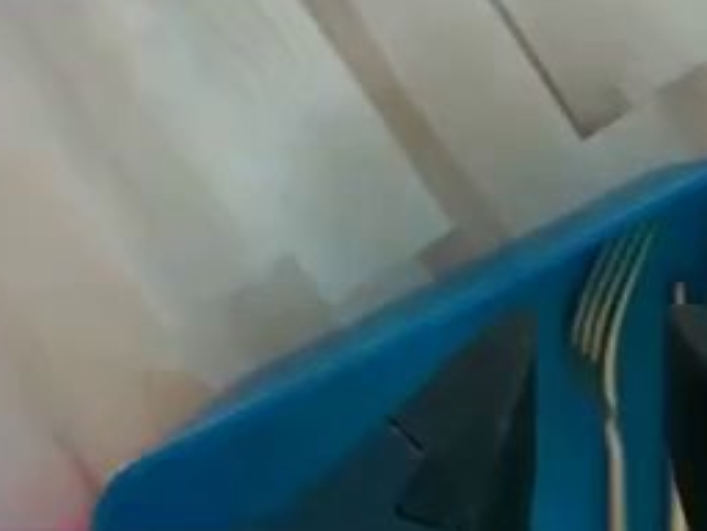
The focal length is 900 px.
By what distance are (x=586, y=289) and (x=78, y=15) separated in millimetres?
160

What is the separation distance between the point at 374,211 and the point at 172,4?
3.12 inches

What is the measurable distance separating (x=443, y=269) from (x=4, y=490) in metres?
0.146

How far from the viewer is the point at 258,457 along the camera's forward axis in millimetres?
280

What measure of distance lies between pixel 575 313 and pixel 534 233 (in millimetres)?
27

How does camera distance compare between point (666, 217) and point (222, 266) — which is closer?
point (666, 217)

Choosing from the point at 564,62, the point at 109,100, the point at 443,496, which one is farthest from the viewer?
the point at 109,100

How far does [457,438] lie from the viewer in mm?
72

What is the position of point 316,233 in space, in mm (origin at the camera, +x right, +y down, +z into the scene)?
(-10, -9, 266)

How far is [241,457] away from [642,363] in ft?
0.396

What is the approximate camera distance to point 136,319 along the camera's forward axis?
27.9 centimetres

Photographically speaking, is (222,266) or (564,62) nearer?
(564,62)

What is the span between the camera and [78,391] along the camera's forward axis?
28.6cm

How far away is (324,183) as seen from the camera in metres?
0.262

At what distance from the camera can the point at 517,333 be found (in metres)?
0.097

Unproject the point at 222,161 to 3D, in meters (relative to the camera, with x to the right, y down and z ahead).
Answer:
(-0.036, -0.030, 0.265)

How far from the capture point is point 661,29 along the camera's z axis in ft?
0.786

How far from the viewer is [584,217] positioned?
0.233 metres

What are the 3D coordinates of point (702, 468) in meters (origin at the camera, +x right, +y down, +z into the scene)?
(0.035, 0.021, 0.088)

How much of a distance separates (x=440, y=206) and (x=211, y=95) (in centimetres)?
7.1

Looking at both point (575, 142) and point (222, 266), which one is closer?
point (575, 142)

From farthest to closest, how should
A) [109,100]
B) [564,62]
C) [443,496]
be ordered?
[109,100] → [564,62] → [443,496]

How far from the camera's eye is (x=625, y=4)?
0.786ft
